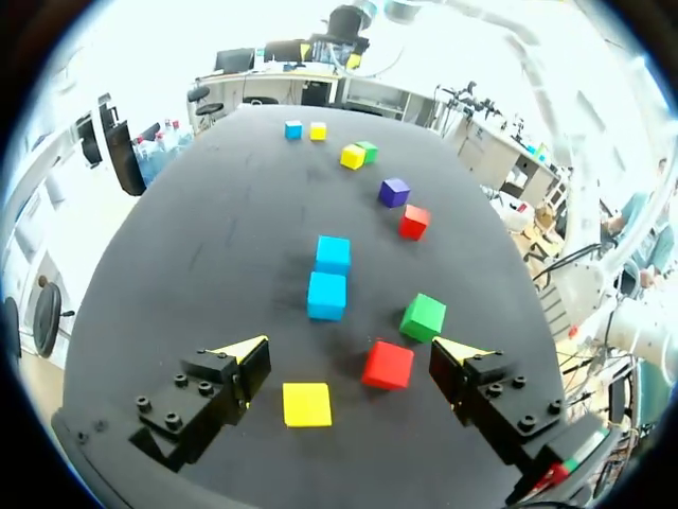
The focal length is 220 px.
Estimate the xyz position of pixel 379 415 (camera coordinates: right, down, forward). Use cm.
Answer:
(2.5, 12.9, 15.1)

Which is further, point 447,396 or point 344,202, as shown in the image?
point 344,202

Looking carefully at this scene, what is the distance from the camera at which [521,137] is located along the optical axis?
1.893 meters

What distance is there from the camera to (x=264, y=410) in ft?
0.449

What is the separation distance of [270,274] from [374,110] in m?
2.833

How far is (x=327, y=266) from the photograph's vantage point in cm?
20.7

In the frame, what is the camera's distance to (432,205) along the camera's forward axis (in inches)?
13.76

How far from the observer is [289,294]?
0.207 meters

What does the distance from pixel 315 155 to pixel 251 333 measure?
33.2cm

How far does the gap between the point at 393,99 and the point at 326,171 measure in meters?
2.738

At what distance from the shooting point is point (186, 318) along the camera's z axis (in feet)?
0.543

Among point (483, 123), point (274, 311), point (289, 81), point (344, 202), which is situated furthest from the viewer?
point (289, 81)

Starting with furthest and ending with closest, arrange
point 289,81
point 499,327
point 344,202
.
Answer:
point 289,81 → point 344,202 → point 499,327

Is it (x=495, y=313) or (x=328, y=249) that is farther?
(x=495, y=313)

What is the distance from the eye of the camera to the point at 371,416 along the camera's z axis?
15.0cm

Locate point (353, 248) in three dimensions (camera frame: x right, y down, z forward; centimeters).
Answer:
(0.5, -1.2, 25.7)

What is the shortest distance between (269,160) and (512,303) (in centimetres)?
45.1

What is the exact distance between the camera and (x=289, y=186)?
0.310 m

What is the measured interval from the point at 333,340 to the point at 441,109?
2836 mm

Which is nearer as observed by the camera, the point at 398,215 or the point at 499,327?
the point at 499,327

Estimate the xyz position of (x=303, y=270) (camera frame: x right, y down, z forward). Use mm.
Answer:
(-47, 12, 226)

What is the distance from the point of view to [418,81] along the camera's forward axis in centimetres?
207.4

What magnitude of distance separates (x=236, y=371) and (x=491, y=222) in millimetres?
448
